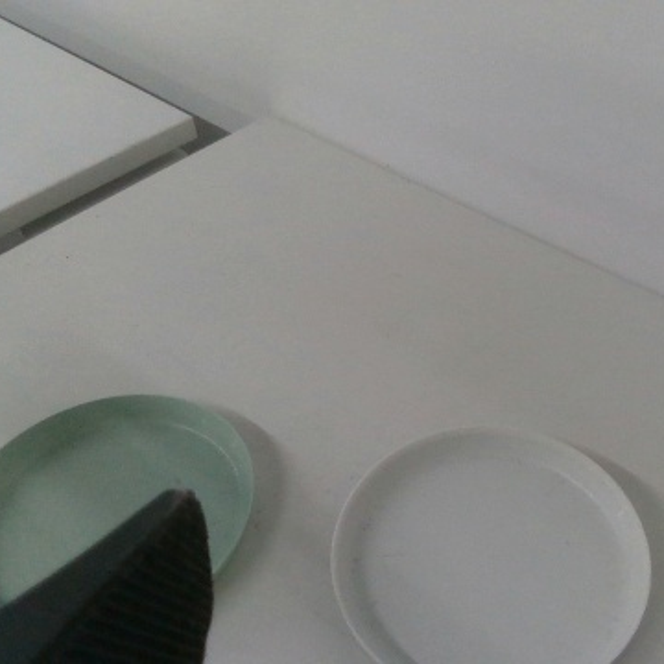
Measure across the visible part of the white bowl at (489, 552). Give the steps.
Physical span ≈ 19.3 cm
Edge pixels: (332, 546), (648, 546)
Apparent span = 648 − 332 = 316 px
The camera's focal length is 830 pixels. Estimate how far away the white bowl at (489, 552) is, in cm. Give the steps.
Distance = focal length × physical span / apparent span = 830 × 19.3 / 316 = 50.7 cm
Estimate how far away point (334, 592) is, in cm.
48.8
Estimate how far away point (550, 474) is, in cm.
56.2
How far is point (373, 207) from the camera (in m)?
0.77
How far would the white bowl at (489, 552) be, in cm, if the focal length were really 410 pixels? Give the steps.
Distance = focal length × physical span / apparent span = 410 × 19.3 / 316 = 25.0 cm
